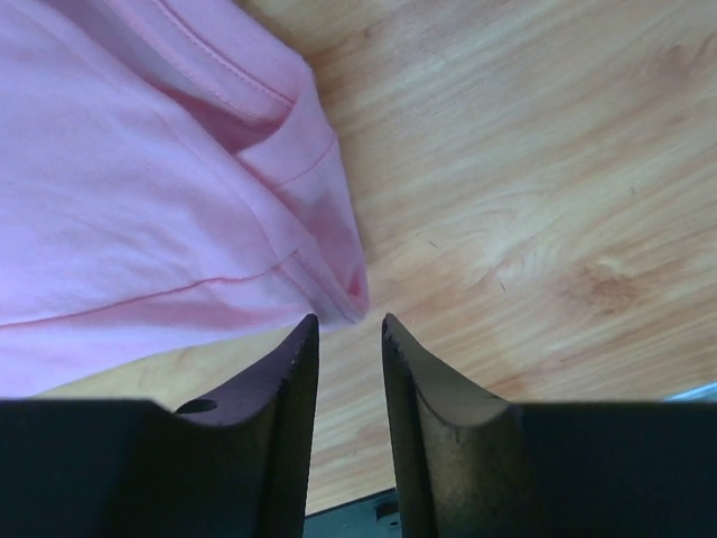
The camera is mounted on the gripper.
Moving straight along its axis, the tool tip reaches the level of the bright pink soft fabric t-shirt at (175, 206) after 0.023 m.
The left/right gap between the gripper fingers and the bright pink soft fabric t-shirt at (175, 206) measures 0.056 m to the left.
